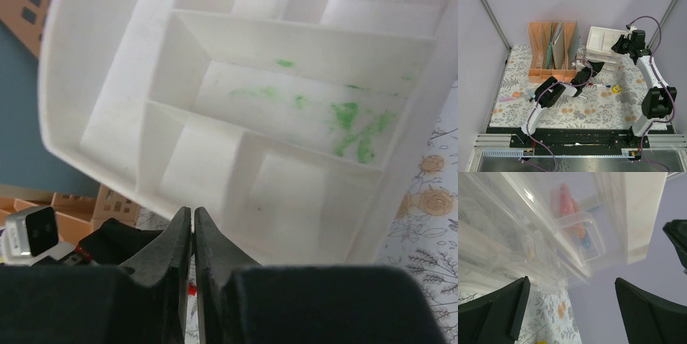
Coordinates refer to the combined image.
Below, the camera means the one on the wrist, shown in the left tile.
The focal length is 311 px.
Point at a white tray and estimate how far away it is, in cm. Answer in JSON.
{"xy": [124, 108], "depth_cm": 23.9}
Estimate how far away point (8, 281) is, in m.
0.033
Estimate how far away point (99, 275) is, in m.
0.034
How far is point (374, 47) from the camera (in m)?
0.134
